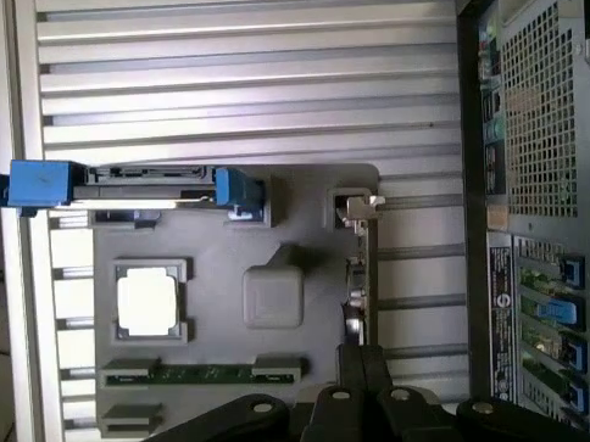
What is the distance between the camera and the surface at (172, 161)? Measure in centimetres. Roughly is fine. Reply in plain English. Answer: The surface at (172, 161) lies at roughly 38 centimeters from the camera.
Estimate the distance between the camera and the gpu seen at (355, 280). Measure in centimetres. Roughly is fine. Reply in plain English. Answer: The gpu seen at (355, 280) lies at roughly 30 centimeters from the camera.
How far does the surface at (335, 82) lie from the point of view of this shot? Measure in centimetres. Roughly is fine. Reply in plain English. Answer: Judging by eye, the surface at (335, 82) is 37 centimeters from the camera.
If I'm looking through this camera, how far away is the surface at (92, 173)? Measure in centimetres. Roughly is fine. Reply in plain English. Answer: The camera is separated from the surface at (92, 173) by 22 centimeters.
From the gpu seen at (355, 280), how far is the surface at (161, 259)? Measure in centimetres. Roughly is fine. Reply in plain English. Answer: From the gpu seen at (355, 280) to the surface at (161, 259) it is 15 centimeters.
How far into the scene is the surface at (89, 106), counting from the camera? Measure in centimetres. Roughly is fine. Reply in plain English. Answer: Relative to the camera, the surface at (89, 106) sits at a depth of 38 centimeters.
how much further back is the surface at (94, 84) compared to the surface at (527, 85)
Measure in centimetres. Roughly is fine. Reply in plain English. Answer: The surface at (94, 84) is farther from the camera than the surface at (527, 85) by 11 centimeters.
